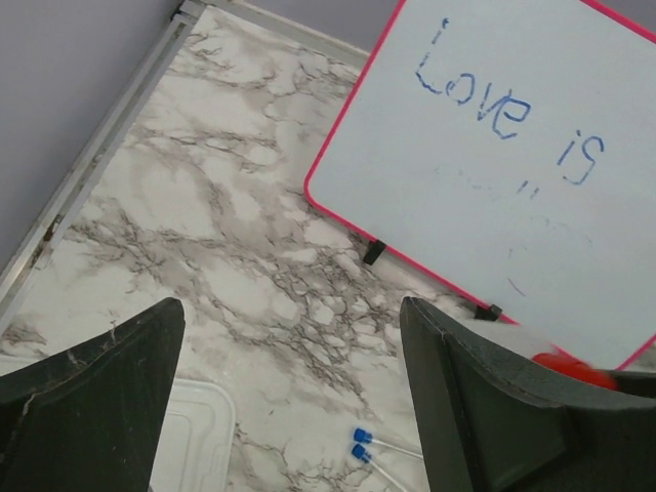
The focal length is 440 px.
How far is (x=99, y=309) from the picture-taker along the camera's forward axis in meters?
0.447

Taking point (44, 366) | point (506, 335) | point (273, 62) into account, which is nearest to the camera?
point (44, 366)

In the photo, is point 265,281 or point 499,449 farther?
point 265,281

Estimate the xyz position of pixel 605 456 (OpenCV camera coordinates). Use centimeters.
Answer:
(3.4, 2.6, 5.4)

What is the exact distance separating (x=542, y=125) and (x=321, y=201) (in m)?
0.239

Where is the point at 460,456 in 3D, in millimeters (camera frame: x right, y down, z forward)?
(28, 44, 93)

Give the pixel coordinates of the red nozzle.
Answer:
(572, 367)

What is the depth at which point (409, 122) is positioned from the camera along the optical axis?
1.514ft

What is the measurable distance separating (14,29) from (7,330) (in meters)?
0.276

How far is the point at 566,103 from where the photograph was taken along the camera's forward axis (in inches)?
16.75

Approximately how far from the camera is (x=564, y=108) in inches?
16.81

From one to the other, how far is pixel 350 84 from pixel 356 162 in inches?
7.06

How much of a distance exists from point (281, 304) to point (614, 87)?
1.268ft

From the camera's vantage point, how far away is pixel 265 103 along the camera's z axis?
0.572m

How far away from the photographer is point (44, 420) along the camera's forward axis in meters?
0.068

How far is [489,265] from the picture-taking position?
0.496 m

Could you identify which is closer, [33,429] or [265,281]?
[33,429]

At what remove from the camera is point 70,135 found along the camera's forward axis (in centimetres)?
49.6
